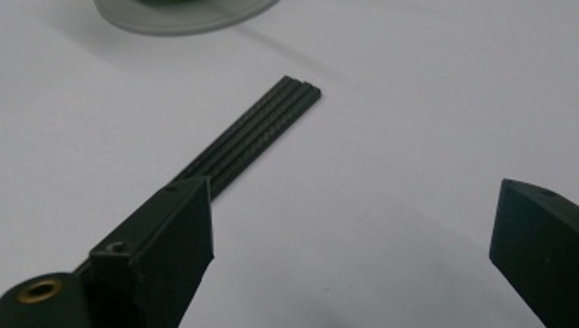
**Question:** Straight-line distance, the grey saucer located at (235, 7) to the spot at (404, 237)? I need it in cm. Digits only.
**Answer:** 20.5

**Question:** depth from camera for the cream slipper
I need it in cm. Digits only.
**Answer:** not in the image

